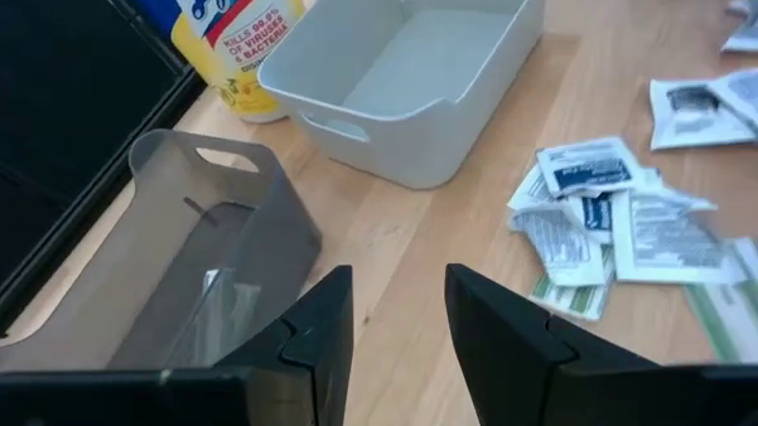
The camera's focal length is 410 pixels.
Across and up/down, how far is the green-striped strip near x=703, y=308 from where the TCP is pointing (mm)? right: 152 millimetres / down: 54 millimetres
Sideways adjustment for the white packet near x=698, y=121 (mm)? right: 181 millimetres
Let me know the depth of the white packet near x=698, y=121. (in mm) 227 millimetres
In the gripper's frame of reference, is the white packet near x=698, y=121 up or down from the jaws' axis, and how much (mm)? up: 23 millimetres
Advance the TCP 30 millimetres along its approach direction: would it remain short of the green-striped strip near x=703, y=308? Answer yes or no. yes
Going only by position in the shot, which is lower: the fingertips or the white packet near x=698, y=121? the fingertips
